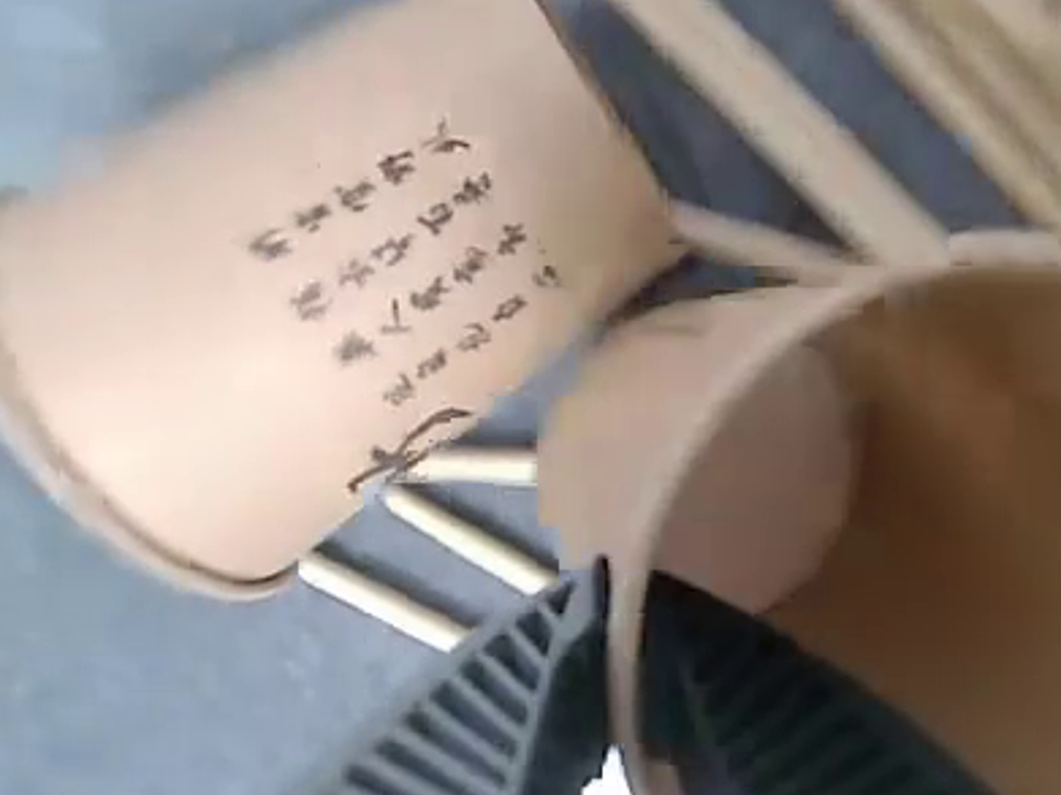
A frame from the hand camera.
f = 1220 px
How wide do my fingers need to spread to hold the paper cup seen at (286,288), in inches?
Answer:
I'd put it at 2.3 inches.
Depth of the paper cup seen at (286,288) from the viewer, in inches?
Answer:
6.2 inches or so.
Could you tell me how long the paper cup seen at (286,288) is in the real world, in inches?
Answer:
That's around 3.5 inches.
